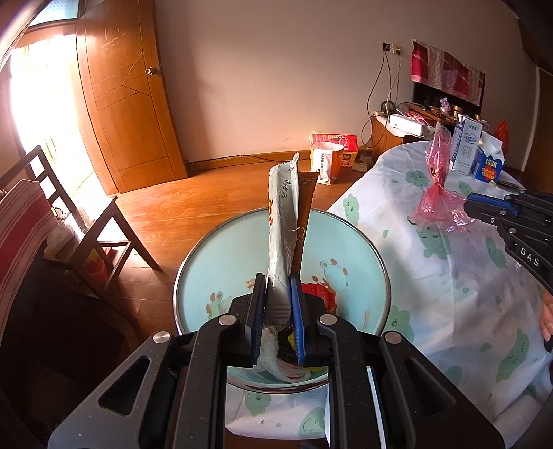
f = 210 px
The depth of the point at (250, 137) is 1617mm.
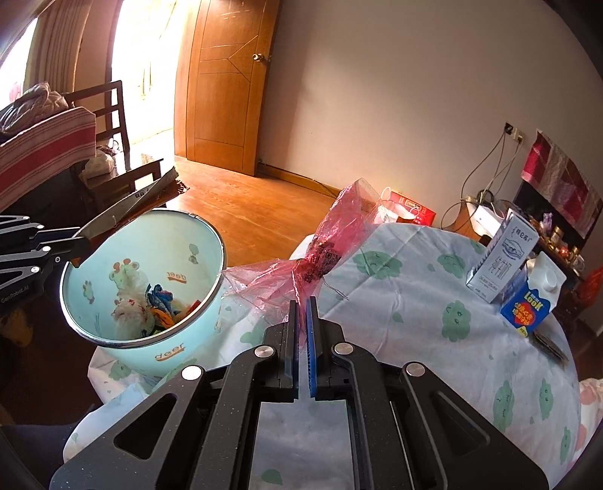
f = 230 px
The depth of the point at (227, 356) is 165mm.
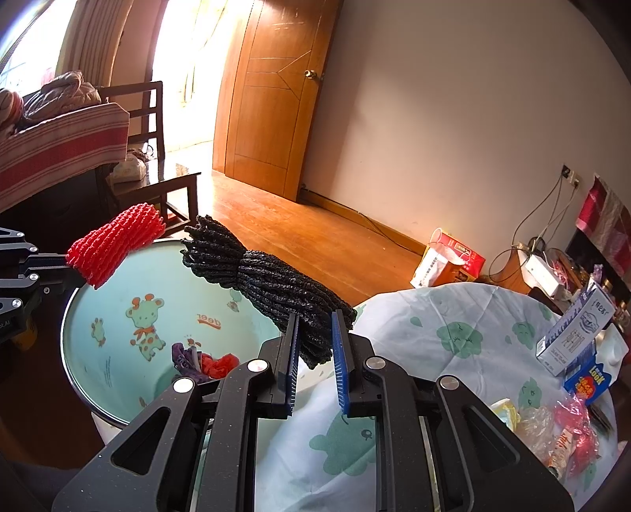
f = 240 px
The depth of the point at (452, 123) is 1131mm.
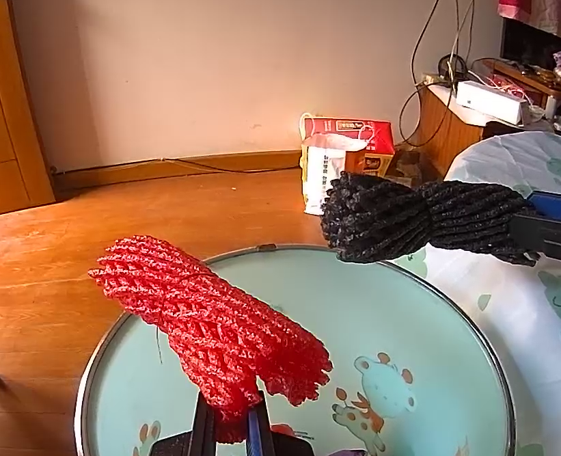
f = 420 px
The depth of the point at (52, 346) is 971mm.
